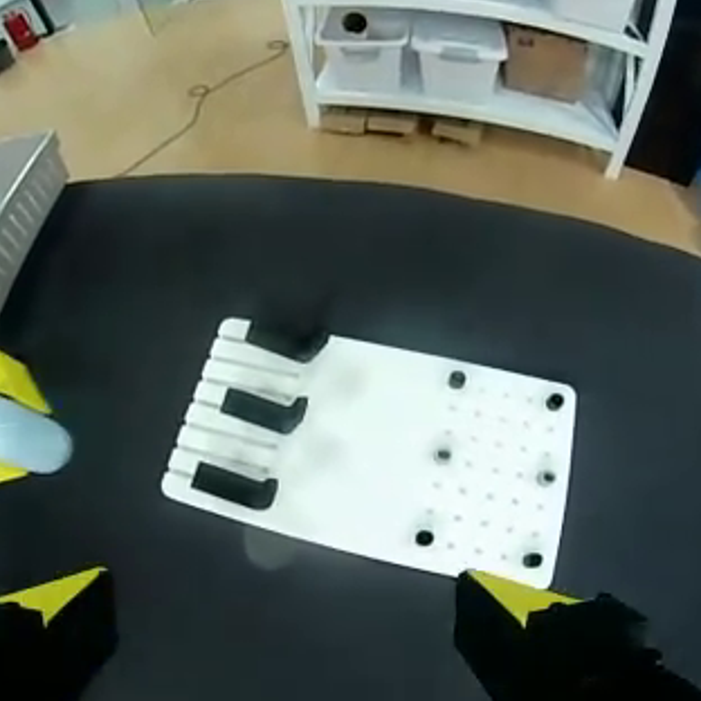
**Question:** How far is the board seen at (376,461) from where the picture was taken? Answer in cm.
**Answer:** Approx. 33.7 cm.

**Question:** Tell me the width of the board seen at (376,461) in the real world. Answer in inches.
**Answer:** Approx. 6.2 in.

